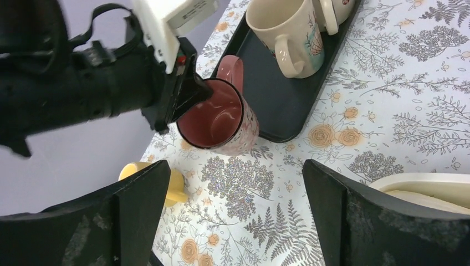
Question: What's the distance from the claw tips to the handle at column 291, row 68?
Answer: about 21.4 centimetres

Question: From the jaws, how far left or right is the yellow mug at column 177, row 196?
Answer: 10.9 centimetres left

Question: How far is the tray at column 279, row 96 from where the fingertips are?
Answer: about 31.3 centimetres

Question: Distance from the jaw tips to the yellow mug at column 177, row 196 along the approach axis?
Answer: about 11.4 centimetres

